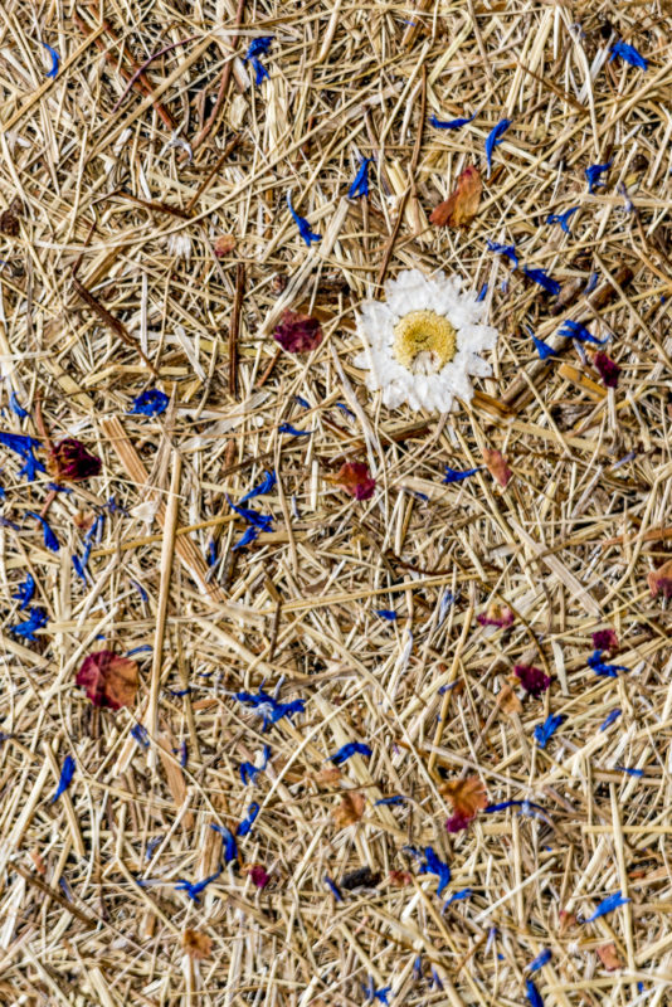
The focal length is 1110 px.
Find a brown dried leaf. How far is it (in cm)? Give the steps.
Pixel: (459, 202)
Edges: (443, 227), (480, 173)
Size in pixels = sqrt((480 - 443)**2 + (227 - 173)**2) = 65 px
True size ~ 1.4 cm
Distance = focal length * true size / size in pixels = 1110 * 1.4 / 65 = 23.9 cm
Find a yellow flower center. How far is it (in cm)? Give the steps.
Pixel: (424, 341)
Edges: (394, 330), (454, 353)
Size in pixels = sqrt((454 - 394)**2 + (353 - 330)**2) = 64 px
True size ~ 1.4 cm
Distance = focal length * true size / size in pixels = 1110 * 1.4 / 64 = 24.3 cm
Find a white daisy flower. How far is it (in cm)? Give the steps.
Pixel: (424, 341)
Edges: (422, 408), (424, 276)
Size in pixels = sqrt((424 - 422)**2 + (408 - 276)**2) = 132 px
True size ~ 2.9 cm
Distance = focal length * true size / size in pixels = 1110 * 2.9 / 132 = 24.4 cm
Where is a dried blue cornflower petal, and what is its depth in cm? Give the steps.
Pixel: (271, 706)
Edges: (235, 697), (301, 713)
Size in pixels = sqrt((301 - 235)**2 + (713 - 697)**2) = 68 px
True size ~ 1.5 cm
Distance = focal length * true size / size in pixels = 1110 * 1.5 / 68 = 24.5 cm
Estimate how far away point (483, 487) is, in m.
0.244
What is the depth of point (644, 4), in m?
0.242
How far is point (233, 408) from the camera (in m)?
0.247
